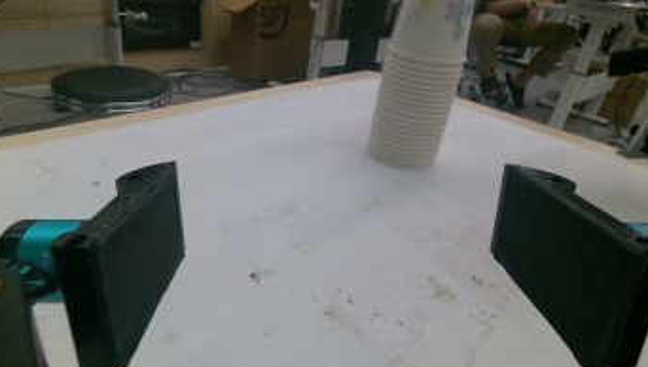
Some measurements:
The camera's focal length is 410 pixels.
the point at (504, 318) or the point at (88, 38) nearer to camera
The point at (504, 318).
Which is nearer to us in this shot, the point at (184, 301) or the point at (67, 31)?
The point at (184, 301).
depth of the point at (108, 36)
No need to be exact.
69 inches.
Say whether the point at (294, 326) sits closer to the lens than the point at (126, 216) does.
Nope.
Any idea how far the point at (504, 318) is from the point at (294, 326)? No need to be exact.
5 inches.
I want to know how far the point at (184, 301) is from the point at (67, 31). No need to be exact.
78 inches.
